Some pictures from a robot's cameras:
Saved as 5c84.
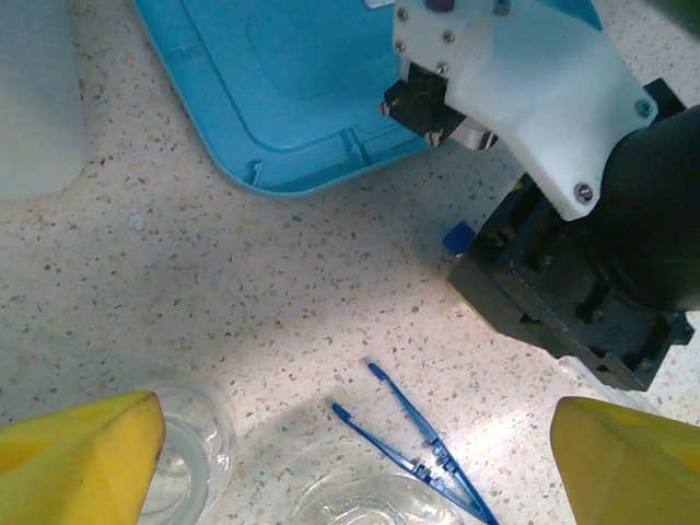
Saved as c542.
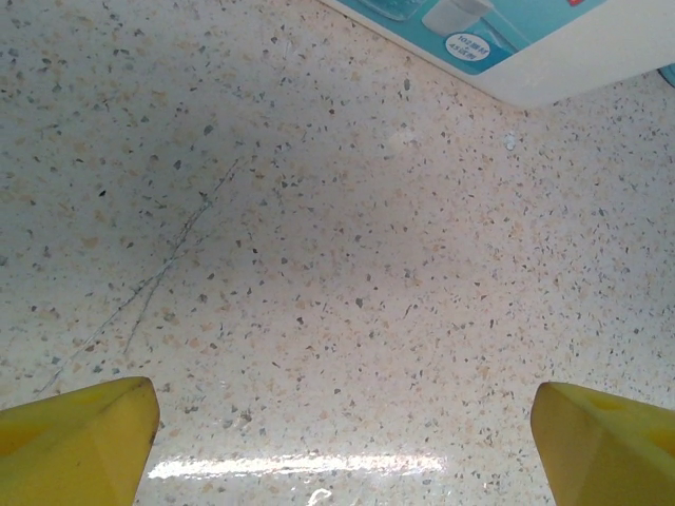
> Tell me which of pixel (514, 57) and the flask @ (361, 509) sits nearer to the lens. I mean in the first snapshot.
pixel (514, 57)
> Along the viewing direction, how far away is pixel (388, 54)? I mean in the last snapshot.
approximately 7.5 in
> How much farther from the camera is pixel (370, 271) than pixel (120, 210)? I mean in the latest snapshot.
approximately 1.3 in
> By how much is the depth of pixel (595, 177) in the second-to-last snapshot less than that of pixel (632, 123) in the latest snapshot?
4.8 in
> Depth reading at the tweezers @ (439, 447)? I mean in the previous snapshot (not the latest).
approximately 8.0 in
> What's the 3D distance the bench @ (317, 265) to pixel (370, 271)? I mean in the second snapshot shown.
approximately 1.0 in
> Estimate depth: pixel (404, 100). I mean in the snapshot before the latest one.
approximately 5.7 in
